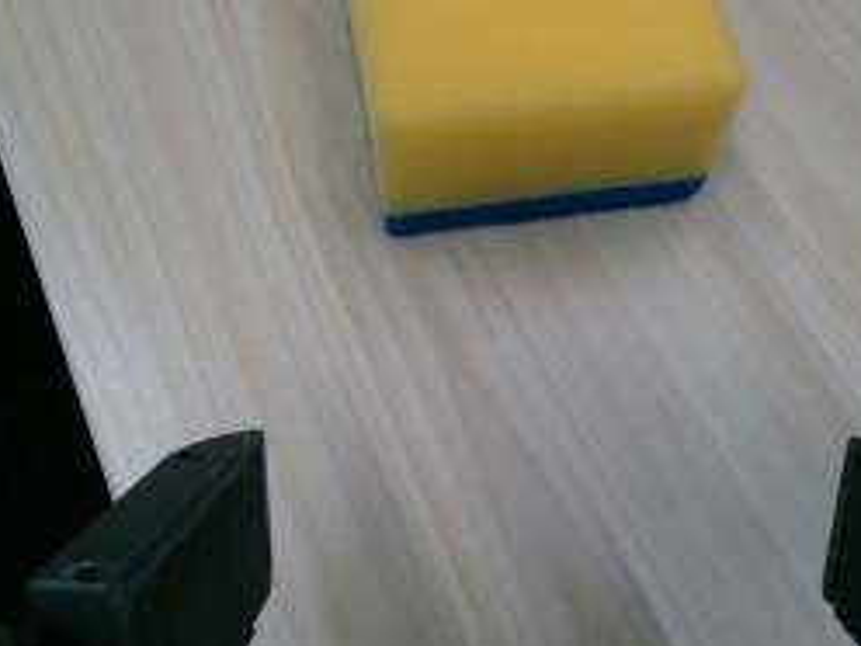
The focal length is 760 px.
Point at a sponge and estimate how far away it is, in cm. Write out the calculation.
Pixel: (550, 105)
Endpoints: (369, 119), (749, 74)
Size in pixels = √((749 - 369)² + (119 - 74)²) = 383 px
Actual size ≈ 6.9 cm
Depth = focal length × actual size / size in pixels = 760 × 6.9 / 383 = 13.7 cm
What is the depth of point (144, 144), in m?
0.165
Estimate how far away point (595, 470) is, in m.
0.143
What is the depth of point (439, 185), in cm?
14.4
